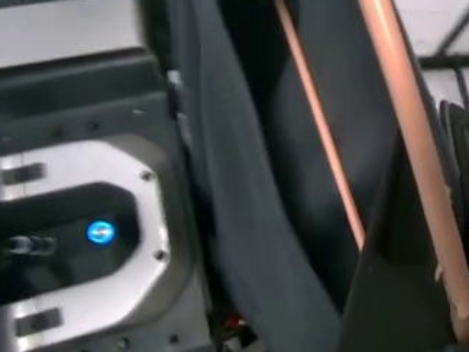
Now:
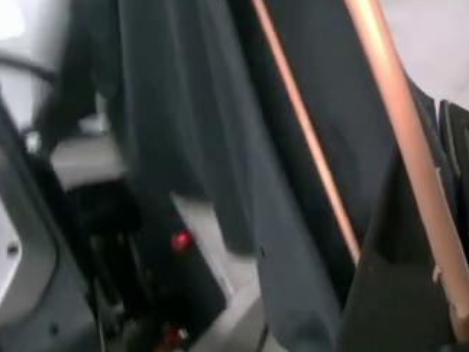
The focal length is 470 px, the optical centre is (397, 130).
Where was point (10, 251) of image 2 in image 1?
[158, 256]
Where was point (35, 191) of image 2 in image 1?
[187, 201]
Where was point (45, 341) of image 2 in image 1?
[165, 347]
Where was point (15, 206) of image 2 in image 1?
[170, 213]
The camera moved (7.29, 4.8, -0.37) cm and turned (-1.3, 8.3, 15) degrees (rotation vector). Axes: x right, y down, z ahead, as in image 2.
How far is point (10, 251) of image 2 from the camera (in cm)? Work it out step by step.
Match in image 1: (158, 256)
Lens distortion: too large to triangulate
Estimated depth: about 31.2 cm
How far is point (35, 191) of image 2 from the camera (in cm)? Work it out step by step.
Match in image 1: (187, 201)
Lens distortion: too large to triangulate
Estimated depth: about 34.0 cm
